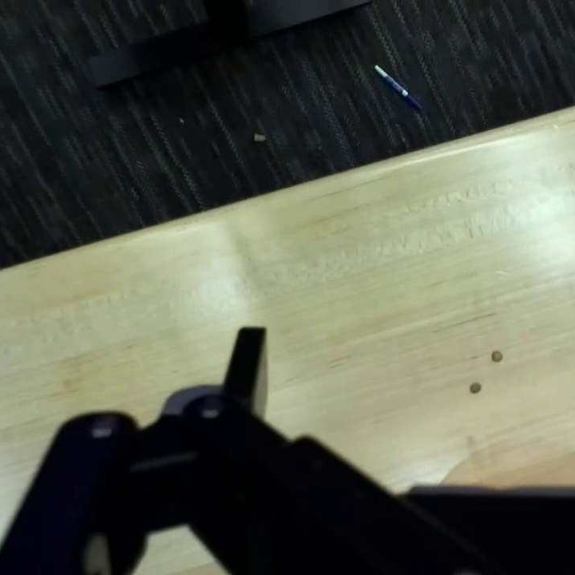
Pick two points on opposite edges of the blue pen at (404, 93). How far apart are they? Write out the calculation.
True size ≈ 13.8 cm
Opposite edges: (375, 66), (422, 110)
Size in the image = √((422 - 375)² + (110 - 66)²) = 64 px
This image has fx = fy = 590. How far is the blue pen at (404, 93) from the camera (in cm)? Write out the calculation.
Depth = focal length × true size / size in the image = 590 × 13.8 / 64 = 127.2 cm
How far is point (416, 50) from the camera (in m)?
1.256
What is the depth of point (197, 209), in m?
1.257
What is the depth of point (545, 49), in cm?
128.6
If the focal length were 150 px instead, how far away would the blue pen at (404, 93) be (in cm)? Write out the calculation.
Depth = focal length × true size / size in the image = 150 × 13.8 / 64 = 32.3 cm
